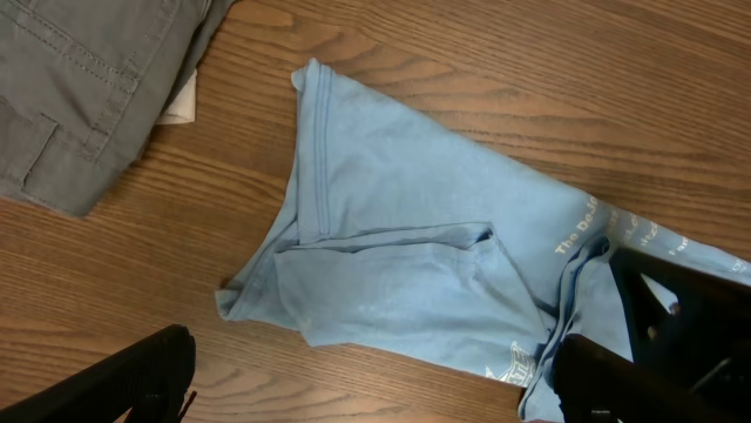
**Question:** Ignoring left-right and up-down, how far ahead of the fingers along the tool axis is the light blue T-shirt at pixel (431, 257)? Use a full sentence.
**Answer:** To be level with the light blue T-shirt at pixel (431, 257), the gripper must still advance 0.186 meters.

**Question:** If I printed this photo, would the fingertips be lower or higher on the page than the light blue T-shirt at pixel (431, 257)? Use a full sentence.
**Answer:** In the photo, the fingertips appear lower than the light blue T-shirt at pixel (431, 257).

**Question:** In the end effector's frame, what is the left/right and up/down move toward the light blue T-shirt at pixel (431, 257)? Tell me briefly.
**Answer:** Go 0.043 meters to the right and 0.094 meters down.

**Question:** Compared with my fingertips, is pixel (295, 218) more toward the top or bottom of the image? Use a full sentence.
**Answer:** Pixel (295, 218) is closer to the top edge than the fingertips.

